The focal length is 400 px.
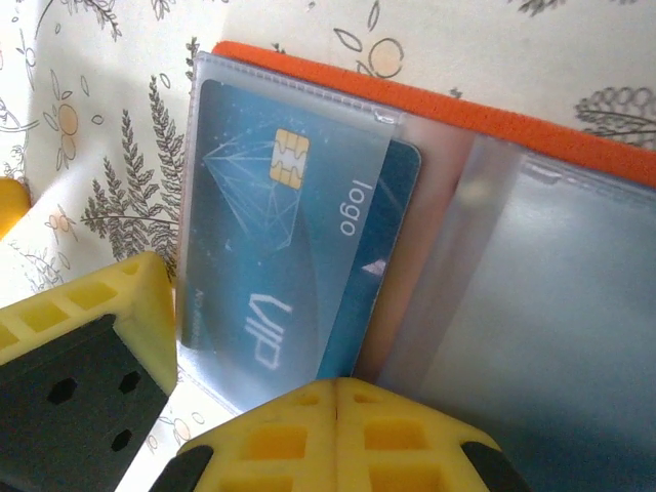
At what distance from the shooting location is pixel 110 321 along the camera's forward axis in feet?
0.309

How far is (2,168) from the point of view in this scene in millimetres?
184

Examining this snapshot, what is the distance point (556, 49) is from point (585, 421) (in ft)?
0.210

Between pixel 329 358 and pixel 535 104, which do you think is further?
pixel 329 358

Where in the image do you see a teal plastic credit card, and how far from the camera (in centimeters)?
[298, 215], 9.0 centimeters

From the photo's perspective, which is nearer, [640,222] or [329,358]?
[640,222]

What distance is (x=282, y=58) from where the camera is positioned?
0.298 feet

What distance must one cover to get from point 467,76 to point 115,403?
10.9cm

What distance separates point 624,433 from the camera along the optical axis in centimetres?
6.8

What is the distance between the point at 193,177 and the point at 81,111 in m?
0.066

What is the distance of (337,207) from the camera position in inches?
3.32

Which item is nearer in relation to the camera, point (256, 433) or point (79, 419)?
point (256, 433)

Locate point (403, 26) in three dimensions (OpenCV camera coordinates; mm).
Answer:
(14, -42, 76)

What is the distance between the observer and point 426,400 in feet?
0.282

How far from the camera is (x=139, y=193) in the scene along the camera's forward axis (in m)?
0.131

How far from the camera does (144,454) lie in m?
0.171

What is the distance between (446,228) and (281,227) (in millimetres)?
38

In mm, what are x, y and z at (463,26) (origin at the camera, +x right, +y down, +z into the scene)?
(24, -39, 70)
